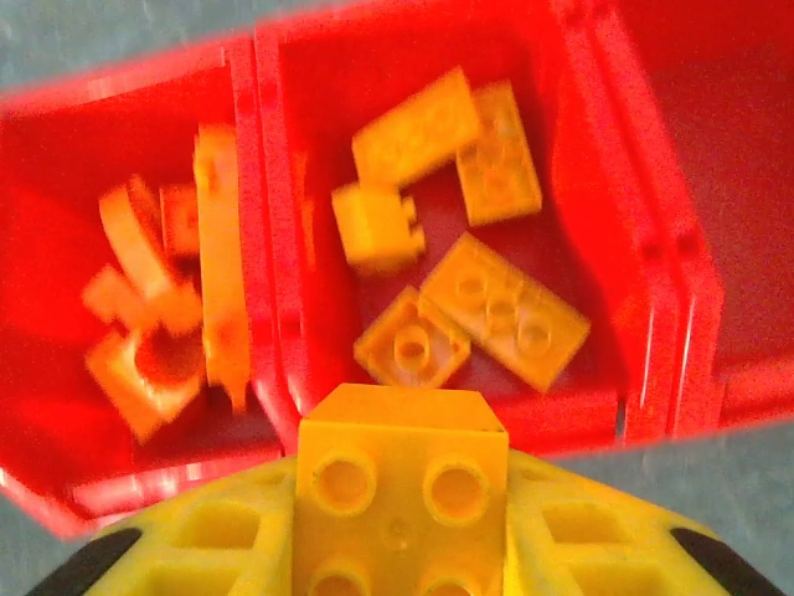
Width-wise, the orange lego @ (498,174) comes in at 3.2 centimetres.
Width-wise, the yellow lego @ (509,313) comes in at 3.4 centimetres.
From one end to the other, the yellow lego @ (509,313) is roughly 6.5 centimetres.
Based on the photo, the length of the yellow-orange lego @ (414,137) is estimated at 6.2 centimetres.
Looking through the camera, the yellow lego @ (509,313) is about 19.9 centimetres away.
